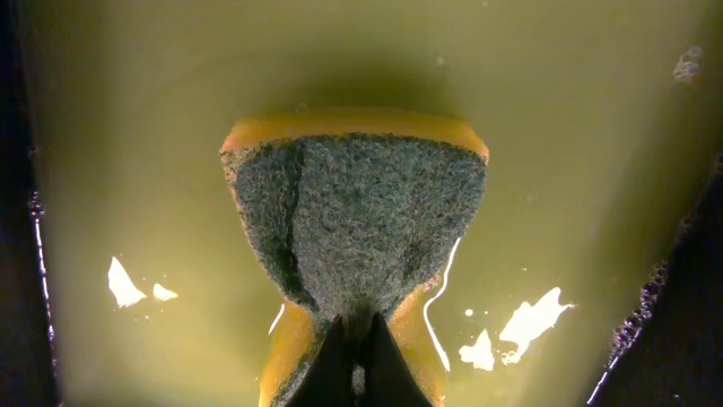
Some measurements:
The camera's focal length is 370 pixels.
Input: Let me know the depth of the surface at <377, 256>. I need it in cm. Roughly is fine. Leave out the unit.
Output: 8
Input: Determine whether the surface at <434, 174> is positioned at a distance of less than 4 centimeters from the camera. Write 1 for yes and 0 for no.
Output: 0
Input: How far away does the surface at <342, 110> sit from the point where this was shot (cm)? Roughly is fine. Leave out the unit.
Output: 9
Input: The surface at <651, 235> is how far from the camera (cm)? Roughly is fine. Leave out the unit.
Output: 10
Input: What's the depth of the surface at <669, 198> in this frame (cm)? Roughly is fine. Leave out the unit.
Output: 10
